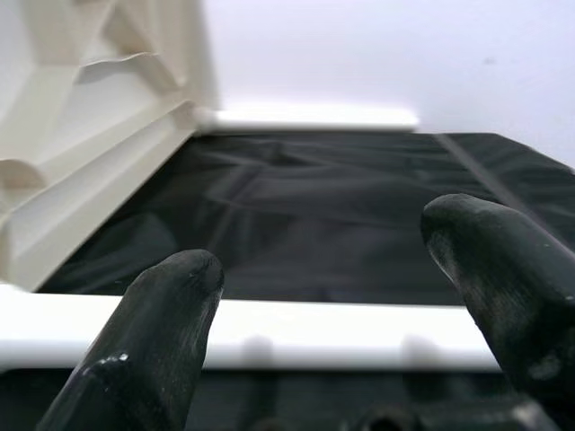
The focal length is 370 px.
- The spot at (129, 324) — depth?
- 65 mm
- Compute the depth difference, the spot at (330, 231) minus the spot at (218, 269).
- 295 mm
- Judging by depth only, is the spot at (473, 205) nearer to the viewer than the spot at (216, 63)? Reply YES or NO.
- YES
